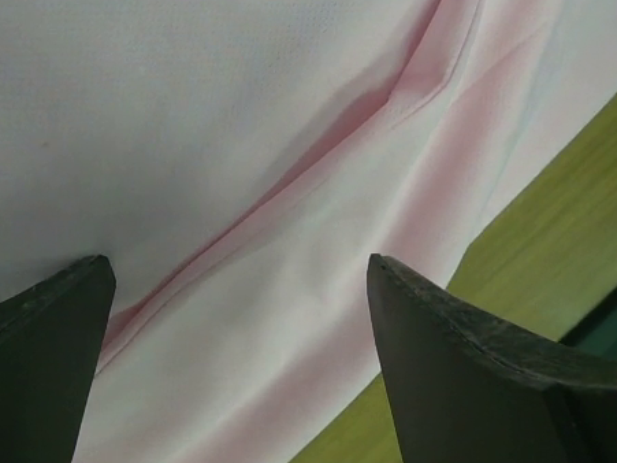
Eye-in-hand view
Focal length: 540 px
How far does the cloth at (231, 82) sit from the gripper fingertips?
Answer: 2.0 inches.
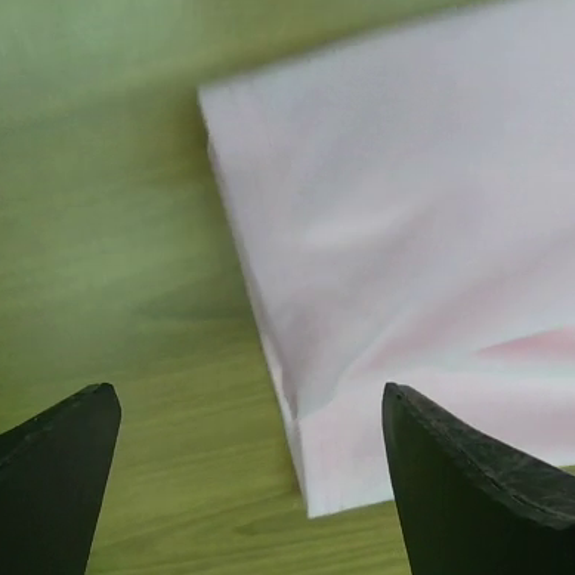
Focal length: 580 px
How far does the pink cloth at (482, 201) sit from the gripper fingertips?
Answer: 4.6 inches.
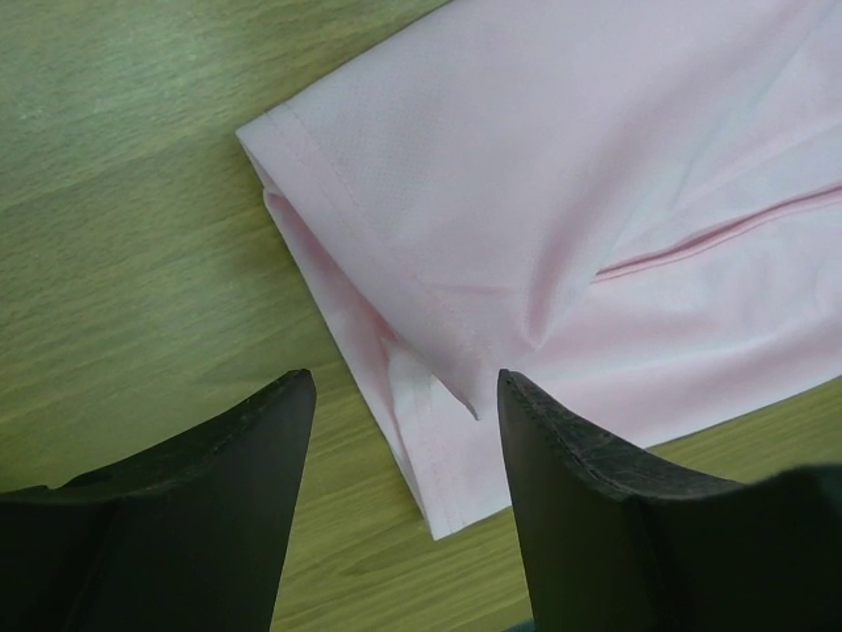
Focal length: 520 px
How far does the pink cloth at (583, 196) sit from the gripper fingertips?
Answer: 3.8 inches.
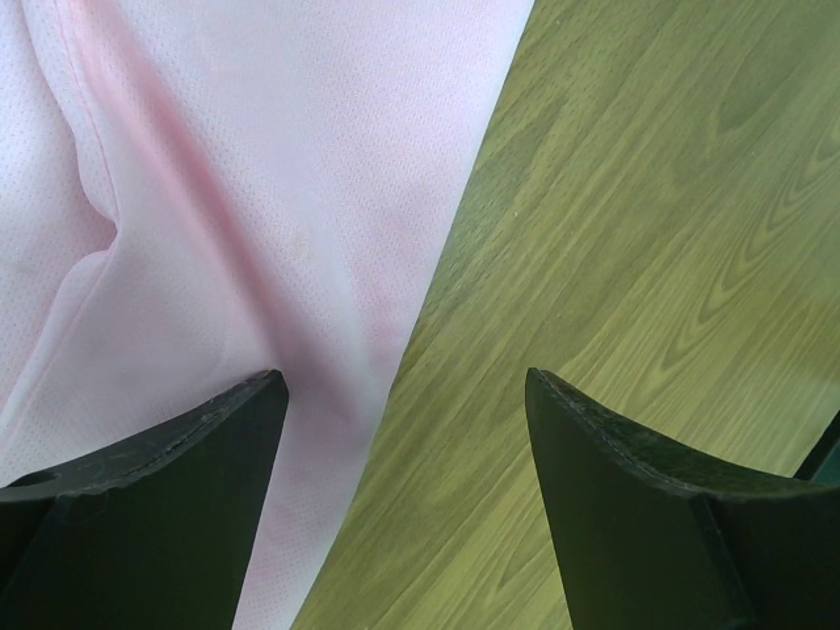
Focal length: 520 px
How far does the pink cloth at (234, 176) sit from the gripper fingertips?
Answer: 2.8 inches.
